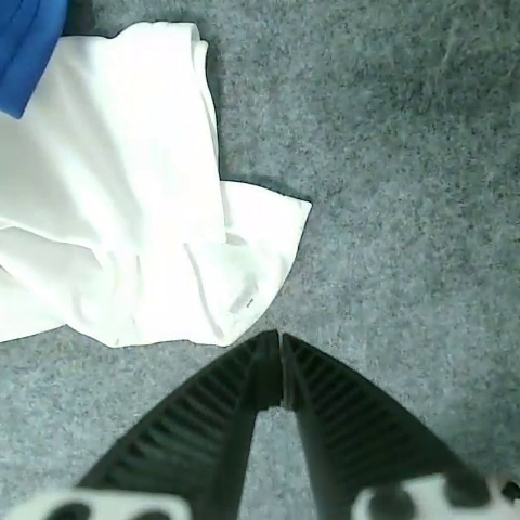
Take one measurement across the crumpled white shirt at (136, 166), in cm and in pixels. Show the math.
Actual size ≈ 14.0 cm
Endpoints: (135, 24), (138, 345)
Size in pixels = √((138 - 135)² + (345 - 24)²) = 321 px
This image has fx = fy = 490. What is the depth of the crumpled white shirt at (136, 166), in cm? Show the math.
Distance from the camera = focal length × actual size / size in pixels = 490 × 14.0 / 321 = 21.4 cm
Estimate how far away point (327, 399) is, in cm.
10.6
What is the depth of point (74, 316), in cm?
19.6
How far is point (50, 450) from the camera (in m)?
0.262
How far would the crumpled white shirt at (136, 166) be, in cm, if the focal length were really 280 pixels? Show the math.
Distance from the camera = focal length × actual size / size in pixels = 280 × 14.0 / 321 = 12.2 cm
